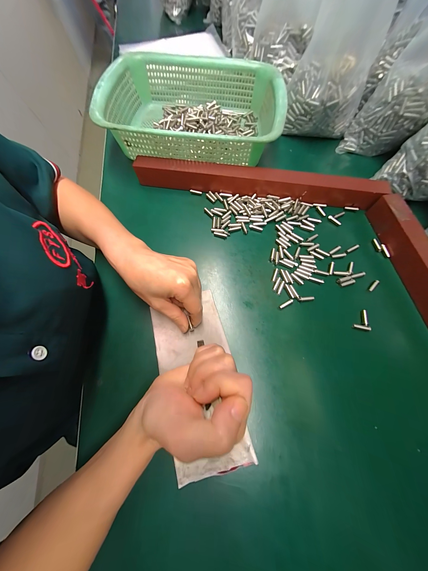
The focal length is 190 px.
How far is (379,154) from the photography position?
13.90 inches

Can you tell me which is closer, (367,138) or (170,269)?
(170,269)

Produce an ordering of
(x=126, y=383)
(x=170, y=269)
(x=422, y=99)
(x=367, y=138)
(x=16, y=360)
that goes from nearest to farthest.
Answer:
1. (x=16, y=360)
2. (x=170, y=269)
3. (x=126, y=383)
4. (x=422, y=99)
5. (x=367, y=138)

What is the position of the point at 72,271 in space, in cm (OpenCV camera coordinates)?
(-13.1, -1.3, 17.5)

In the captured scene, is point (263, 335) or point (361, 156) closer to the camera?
point (263, 335)

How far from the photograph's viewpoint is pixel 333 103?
0.31m

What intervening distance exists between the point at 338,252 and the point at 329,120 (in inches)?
9.76

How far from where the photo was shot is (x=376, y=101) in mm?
311

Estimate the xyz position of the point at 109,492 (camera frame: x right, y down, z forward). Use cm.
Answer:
(-7.8, 15.4, 14.1)

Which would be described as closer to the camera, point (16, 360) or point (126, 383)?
point (16, 360)

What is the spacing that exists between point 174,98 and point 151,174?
21.8cm

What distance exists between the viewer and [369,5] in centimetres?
25.6

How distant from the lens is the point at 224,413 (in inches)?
4.52

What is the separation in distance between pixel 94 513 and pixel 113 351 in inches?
5.37

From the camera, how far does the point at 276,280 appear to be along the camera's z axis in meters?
0.27

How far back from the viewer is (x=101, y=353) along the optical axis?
239 millimetres

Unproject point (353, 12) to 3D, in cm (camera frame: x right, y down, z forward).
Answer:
(20.0, -39.0, 27.0)

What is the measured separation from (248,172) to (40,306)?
310mm

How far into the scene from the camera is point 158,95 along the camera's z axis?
389 mm

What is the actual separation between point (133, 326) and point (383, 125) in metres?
0.50

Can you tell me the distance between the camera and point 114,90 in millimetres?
317

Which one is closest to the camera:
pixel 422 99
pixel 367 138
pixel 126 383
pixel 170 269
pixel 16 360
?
pixel 16 360

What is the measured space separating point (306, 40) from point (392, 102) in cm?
18.4
